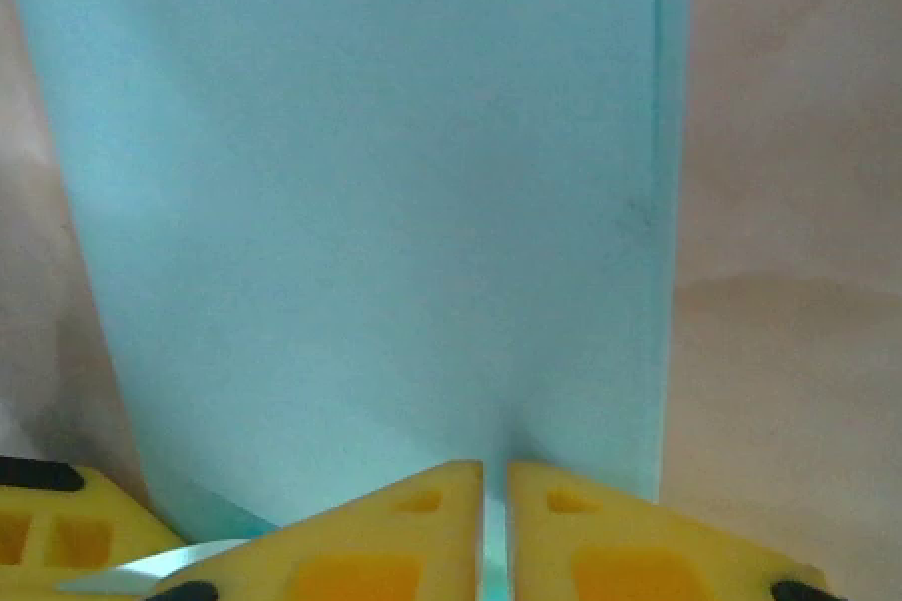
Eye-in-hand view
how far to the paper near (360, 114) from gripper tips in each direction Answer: That's 2 centimeters to the left, 4 centimeters up and 2 centimeters forward.
